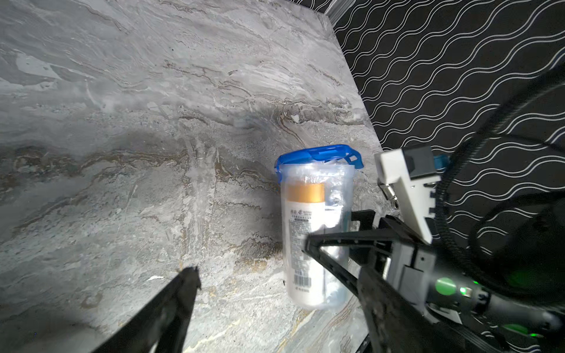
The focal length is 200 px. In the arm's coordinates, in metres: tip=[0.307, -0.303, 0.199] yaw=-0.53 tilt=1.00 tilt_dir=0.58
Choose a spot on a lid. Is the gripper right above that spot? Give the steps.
Lid: at (334, 152)
Spot straight below the gripper: (191, 264)
Gap right in the image ~ 0.097 m
Gap up in the image ~ 0.103 m
Image right, in the arm's axes = (cos(yaw), sin(yaw)) = (cos(-0.53), sin(-0.53)) = (0.863, -0.506)
Image up, in the arm's axes = (-sin(yaw), cos(yaw)) = (0.506, 0.863)
Move = gap right * image right + gap up * image up = 0.097 * (0.863, -0.506) + 0.103 * (0.506, 0.863) = (0.136, 0.040) m
Target = tip + move = (0.307, -0.303) + (0.136, 0.040) = (0.443, -0.263) m
Length of the move = sqrt(0.136**2 + 0.040**2) = 0.142 m
Lined up (within 0.02 m)? 0.142 >= 0.02, so no
